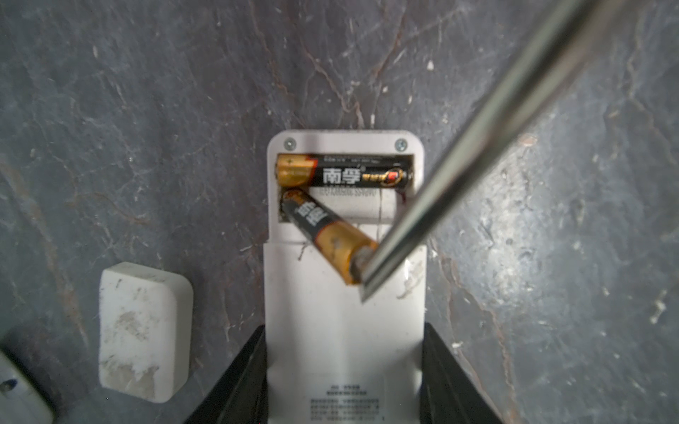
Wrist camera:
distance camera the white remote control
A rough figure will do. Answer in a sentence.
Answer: The white remote control sits 8 centimetres from the camera.
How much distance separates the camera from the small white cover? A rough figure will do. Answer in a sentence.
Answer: The estimated depth of the small white cover from the camera is 10 centimetres.
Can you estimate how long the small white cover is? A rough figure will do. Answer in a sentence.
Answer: The estimate for the length of the small white cover is 6 centimetres.
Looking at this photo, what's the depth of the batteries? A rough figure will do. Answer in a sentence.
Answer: Looking through the camera, the batteries are about 8 centimetres away.
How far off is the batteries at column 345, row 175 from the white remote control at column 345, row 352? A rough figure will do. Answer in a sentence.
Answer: Between the white remote control and the batteries, the distance is 6 centimetres.
